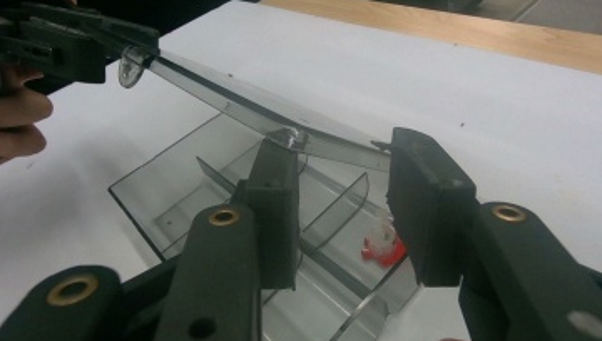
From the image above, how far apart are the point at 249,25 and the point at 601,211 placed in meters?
0.45

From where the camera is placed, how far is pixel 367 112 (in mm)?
310

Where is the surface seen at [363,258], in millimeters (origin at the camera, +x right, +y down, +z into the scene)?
(37, 52, 214)

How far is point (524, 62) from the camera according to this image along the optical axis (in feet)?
1.01

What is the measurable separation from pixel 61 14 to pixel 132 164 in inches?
5.57

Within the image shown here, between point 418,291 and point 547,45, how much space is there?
310 mm

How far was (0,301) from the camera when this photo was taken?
0.26 meters

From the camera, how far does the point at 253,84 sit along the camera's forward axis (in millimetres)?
389

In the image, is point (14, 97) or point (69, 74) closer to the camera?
point (69, 74)

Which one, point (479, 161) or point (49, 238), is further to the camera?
point (49, 238)

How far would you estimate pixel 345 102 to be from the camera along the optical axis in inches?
12.90

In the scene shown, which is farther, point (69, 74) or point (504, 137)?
point (504, 137)

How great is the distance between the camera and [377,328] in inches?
6.86

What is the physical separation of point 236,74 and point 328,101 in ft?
0.44

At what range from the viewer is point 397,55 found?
1.191 feet

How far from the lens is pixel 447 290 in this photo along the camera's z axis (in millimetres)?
189

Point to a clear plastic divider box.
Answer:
(216, 188)

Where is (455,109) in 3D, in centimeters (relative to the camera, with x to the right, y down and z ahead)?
(12.5, -4.9, 28.6)
